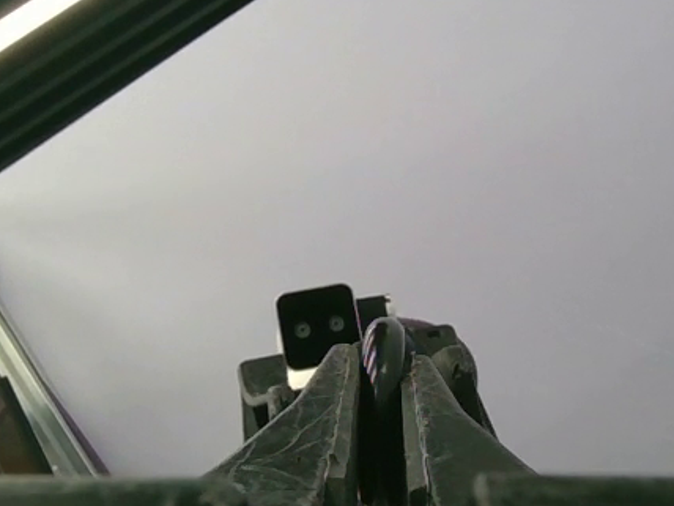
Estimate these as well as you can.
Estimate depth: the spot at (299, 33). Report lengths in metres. 0.796 metres.
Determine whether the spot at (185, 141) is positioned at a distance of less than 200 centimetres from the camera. Yes.
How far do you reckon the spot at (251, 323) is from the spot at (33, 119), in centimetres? 227.2 centimetres.
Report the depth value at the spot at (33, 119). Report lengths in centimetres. 269.2 centimetres.
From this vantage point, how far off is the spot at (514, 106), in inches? 29.9 inches.
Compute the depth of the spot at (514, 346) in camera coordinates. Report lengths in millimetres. 726 millimetres.
